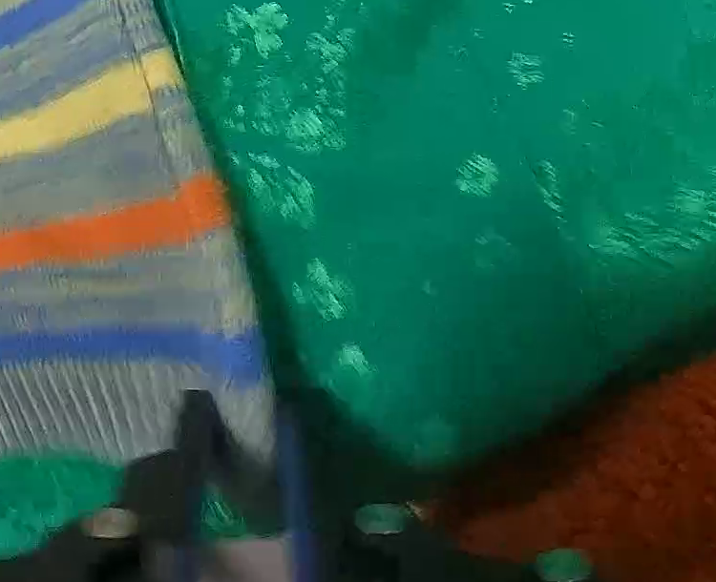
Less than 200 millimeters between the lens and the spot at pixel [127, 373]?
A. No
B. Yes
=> B
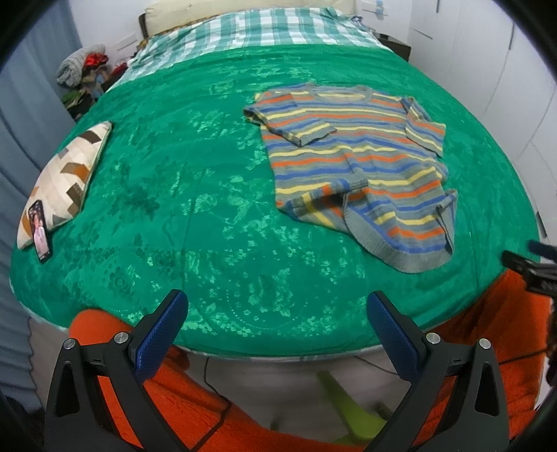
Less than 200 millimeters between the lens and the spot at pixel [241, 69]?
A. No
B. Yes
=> A
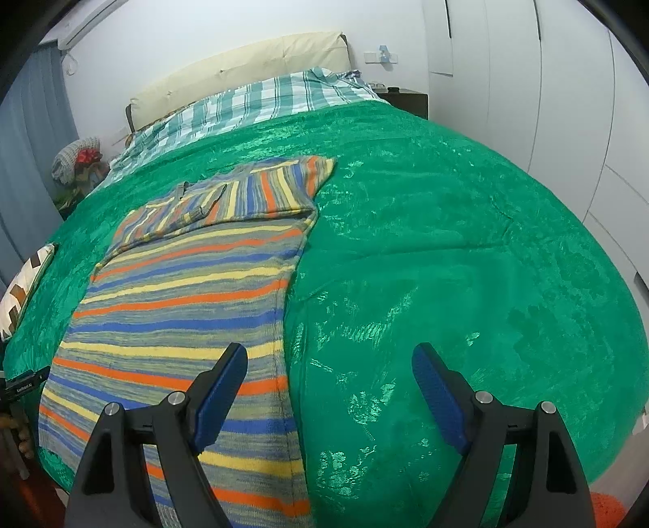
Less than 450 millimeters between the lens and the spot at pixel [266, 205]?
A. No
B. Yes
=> B
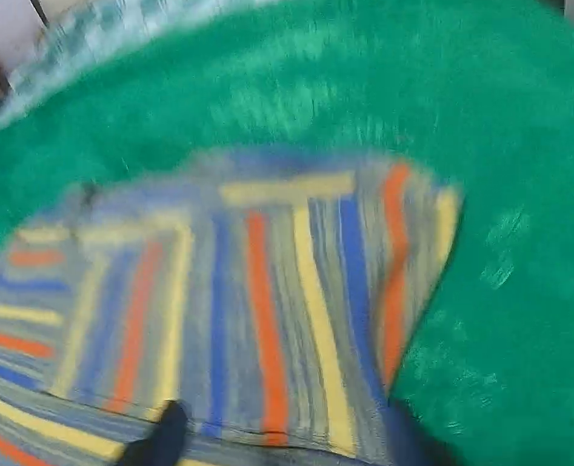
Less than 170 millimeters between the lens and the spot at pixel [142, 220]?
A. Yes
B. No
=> B
